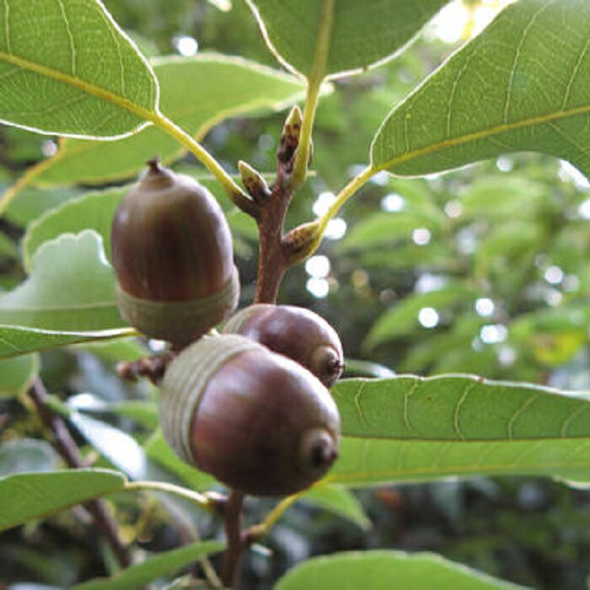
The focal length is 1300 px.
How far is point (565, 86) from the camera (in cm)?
16.7
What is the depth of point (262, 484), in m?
0.135
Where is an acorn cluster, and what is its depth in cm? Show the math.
Pixel: (238, 367)
Edges: (136, 185), (301, 489)
Size in pixels = sqrt((301 - 136)^2 + (489 - 185)^2) = 346 px
True size: about 3.9 cm
Distance from the camera = focal length * true size / size in pixels = 1300 * 3.9 / 346 = 14.7 cm
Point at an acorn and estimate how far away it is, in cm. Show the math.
Pixel: (172, 258)
Edges: (155, 160), (185, 344)
Size in pixels = sqrt((185 - 155)^2 + (344 - 160)^2) = 186 px
True size: about 2.1 cm
Distance from the camera = focal length * true size / size in pixels = 1300 * 2.1 / 186 = 14.7 cm
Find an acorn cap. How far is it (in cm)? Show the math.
Pixel: (193, 385)
Edges: (166, 441), (228, 335)
Size in pixels = sqrt((228 - 166)^2 + (441 - 335)^2) = 123 px
True size: about 1.4 cm
Distance from the camera = focal length * true size / size in pixels = 1300 * 1.4 / 123 = 14.8 cm
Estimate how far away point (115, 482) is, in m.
0.185
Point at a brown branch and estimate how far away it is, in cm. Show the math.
Pixel: (276, 216)
Edges: (265, 302), (293, 108)
Size in pixels = sqrt((293 - 265)^2 + (302 - 108)^2) = 196 px
True size: about 2.5 cm
Distance from the camera = focal length * true size / size in pixels = 1300 * 2.5 / 196 = 16.6 cm
